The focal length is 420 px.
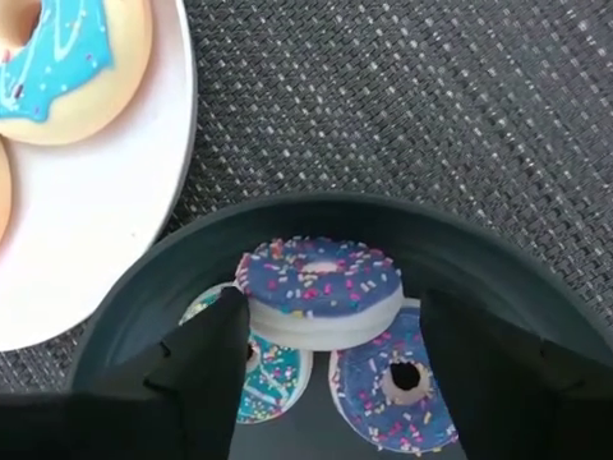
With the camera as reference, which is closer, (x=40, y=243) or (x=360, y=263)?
(x=360, y=263)

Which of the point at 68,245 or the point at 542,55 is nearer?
the point at 542,55

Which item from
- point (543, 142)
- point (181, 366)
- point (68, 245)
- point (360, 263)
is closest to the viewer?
point (181, 366)

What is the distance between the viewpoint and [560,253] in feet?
0.458

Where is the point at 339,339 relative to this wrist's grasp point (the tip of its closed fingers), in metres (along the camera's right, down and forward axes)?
(0.000, 0.008, -0.003)

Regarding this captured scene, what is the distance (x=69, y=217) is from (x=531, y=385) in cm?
16.5

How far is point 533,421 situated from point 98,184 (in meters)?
0.156

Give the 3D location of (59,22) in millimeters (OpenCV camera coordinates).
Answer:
(-79, -66, 129)

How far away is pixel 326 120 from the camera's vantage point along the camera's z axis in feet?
0.491

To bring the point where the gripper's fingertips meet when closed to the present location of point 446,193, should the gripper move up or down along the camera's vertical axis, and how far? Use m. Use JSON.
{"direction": "up", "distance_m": 0.032}

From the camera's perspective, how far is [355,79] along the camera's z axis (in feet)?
0.482

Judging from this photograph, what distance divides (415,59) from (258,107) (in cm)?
5.8

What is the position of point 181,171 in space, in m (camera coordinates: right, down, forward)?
(-0.042, -0.020, 0.139)

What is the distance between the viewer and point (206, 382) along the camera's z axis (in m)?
0.070

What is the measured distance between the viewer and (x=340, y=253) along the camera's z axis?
0.121m

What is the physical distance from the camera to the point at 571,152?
13.7cm

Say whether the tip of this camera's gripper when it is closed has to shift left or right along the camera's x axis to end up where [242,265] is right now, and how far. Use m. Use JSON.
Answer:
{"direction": "left", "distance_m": 0.026}

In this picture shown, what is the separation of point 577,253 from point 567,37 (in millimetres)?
70

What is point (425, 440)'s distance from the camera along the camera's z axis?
129 millimetres

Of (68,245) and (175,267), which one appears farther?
(68,245)

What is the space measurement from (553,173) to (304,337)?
0.326 feet

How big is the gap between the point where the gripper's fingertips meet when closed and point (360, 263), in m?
0.015

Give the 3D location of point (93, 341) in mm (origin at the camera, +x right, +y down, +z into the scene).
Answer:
(-75, 39, 144)

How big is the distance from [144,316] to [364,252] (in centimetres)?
8.5

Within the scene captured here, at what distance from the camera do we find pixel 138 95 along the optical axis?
0.485 feet

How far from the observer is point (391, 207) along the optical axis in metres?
0.122

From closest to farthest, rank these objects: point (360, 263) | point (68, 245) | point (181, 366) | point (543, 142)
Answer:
point (181, 366), point (360, 263), point (543, 142), point (68, 245)
